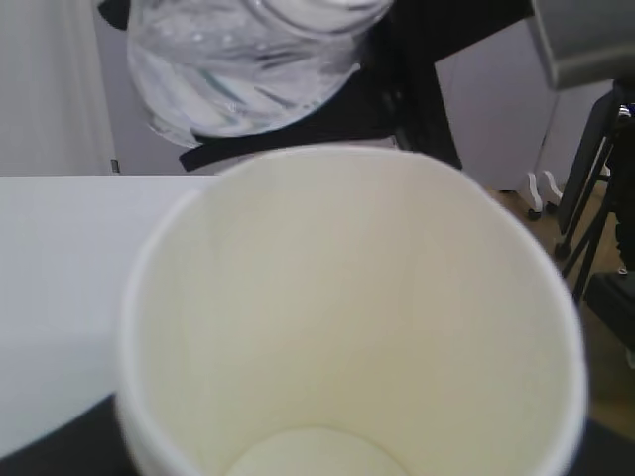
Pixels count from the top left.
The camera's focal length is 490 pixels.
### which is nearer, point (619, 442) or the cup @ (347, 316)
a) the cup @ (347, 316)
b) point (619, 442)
b

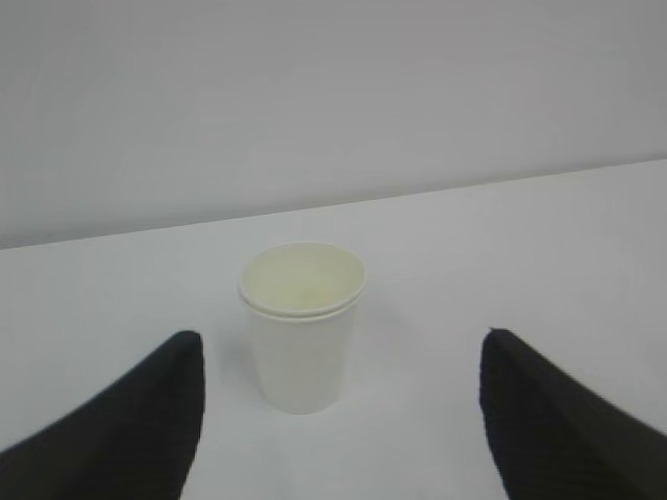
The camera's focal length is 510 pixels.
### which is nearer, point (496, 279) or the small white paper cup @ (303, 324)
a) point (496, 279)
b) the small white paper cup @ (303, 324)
b

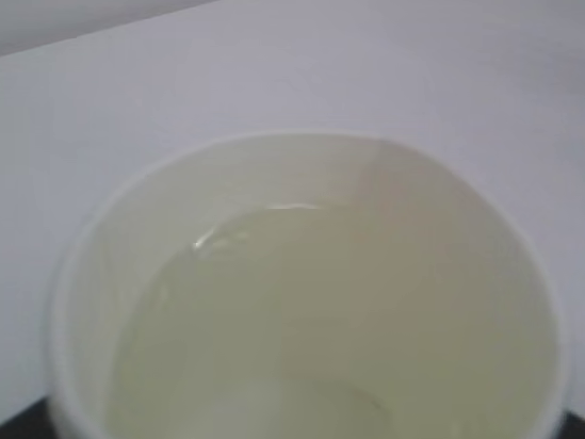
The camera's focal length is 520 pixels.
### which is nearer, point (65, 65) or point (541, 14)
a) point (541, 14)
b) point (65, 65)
b

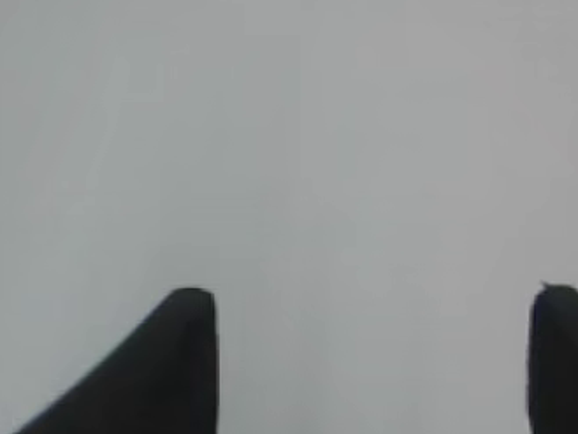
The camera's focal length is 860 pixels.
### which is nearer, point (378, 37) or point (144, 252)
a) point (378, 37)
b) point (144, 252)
b

